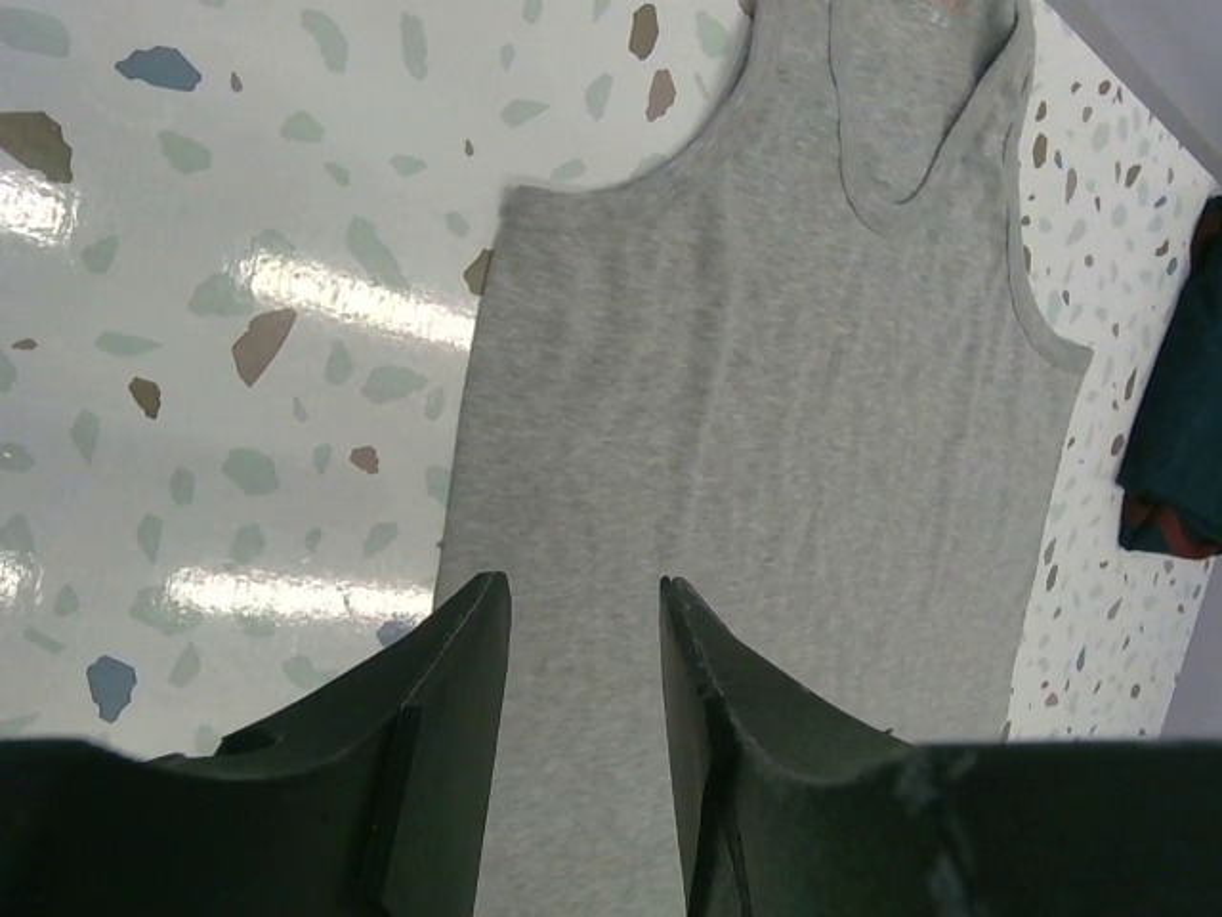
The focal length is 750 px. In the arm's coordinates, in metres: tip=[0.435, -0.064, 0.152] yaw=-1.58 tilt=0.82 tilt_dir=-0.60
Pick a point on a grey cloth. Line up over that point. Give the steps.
Grey cloth: at (770, 377)
Where the gripper would land: (395, 469)
Offset right in the picture ~ 0.176 m
Offset up in the picture ~ 0.028 m
Picture right, in the arm's axes = (cos(yaw), sin(yaw)) = (cos(-1.58), sin(-1.58)) = (-0.009, -1.000)
Picture up, in the arm's axes = (-sin(yaw), cos(yaw)) = (1.000, -0.009)
Move = offset right * picture right + offset up * picture up = 0.176 * (-0.009, -1.000) + 0.028 * (1.000, -0.009) = (0.026, -0.176) m
Goal = tip + move = (0.435, -0.064) + (0.026, -0.176) = (0.461, -0.240) m
Distance to move = sqrt(0.026**2 + (-0.176)**2) = 0.178 m
Already lined up (within 0.02 m)? 0.178 >= 0.02, so no
